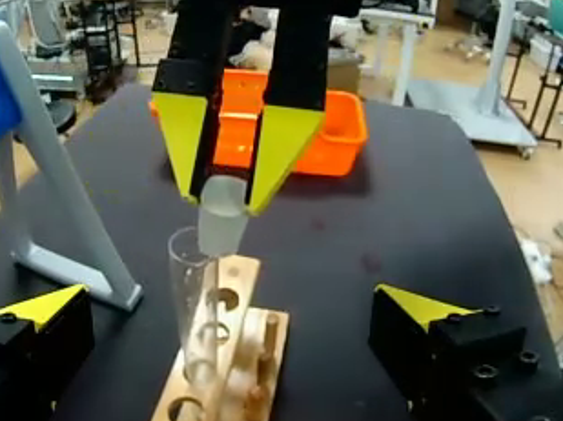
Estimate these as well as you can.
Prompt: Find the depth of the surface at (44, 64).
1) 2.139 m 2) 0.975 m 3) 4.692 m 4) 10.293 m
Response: 1

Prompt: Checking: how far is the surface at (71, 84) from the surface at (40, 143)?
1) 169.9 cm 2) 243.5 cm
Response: 2

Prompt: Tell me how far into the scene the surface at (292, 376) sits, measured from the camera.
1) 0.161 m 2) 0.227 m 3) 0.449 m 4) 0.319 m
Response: 4

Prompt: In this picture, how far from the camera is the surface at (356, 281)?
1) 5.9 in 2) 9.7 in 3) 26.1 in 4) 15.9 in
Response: 4

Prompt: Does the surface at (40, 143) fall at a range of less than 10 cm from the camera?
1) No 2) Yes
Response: 1

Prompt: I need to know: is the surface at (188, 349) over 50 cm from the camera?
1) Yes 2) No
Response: 2

